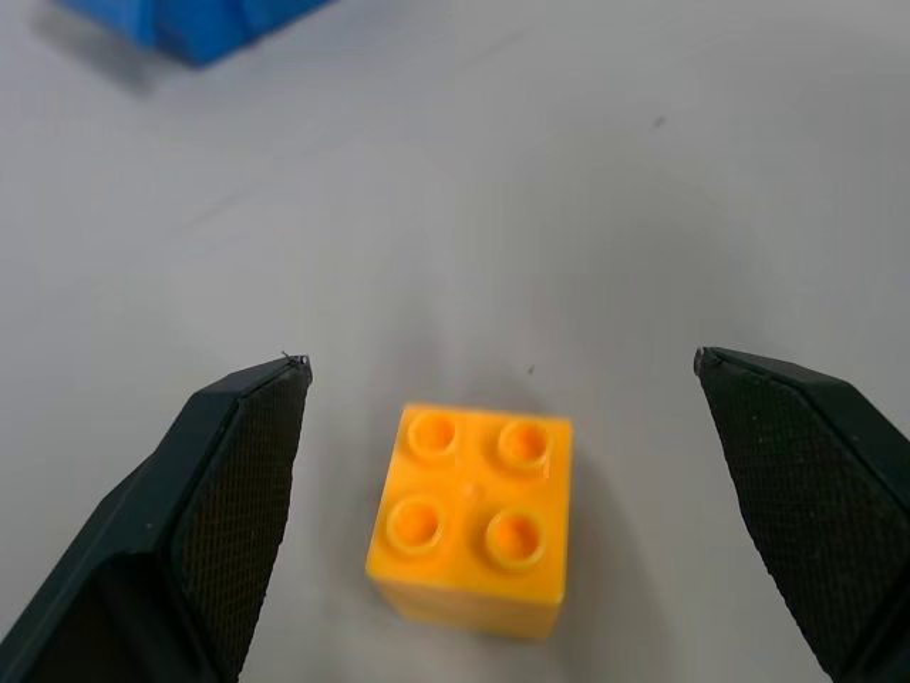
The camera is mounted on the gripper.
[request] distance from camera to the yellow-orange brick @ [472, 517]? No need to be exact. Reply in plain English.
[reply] Seen from the camera, the yellow-orange brick @ [472, 517] lies at a depth of 11 centimetres.
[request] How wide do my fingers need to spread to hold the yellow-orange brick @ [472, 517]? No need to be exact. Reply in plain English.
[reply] To fit around the yellow-orange brick @ [472, 517], the fingers should spread 4 centimetres.
